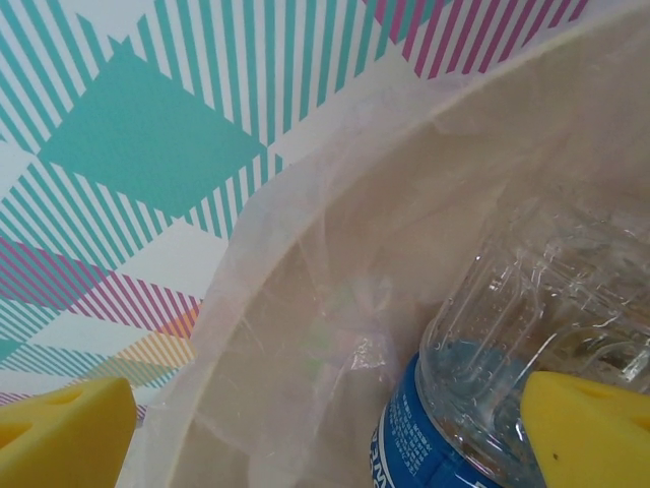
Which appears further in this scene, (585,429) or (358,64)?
(358,64)

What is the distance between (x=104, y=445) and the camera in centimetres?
8.2

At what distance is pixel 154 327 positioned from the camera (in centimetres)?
40.8

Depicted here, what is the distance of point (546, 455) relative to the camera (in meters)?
0.085

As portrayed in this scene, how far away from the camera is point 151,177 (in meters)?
0.236

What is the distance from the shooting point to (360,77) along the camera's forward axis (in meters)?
0.201

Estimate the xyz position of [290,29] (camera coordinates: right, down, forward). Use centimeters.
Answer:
(-1.3, -9.5, 17.6)

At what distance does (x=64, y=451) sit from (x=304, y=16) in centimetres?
17.4

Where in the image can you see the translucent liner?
(296, 337)

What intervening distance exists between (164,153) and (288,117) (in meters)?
0.073

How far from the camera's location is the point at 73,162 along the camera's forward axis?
0.219 metres

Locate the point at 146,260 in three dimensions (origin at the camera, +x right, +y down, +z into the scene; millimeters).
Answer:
(-134, 12, 307)

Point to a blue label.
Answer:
[418,435]

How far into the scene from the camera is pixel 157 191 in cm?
24.7

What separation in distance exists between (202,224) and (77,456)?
0.217 meters

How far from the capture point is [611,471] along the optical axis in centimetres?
6.6

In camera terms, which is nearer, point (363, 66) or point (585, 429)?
point (585, 429)

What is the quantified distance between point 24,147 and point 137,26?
97 millimetres
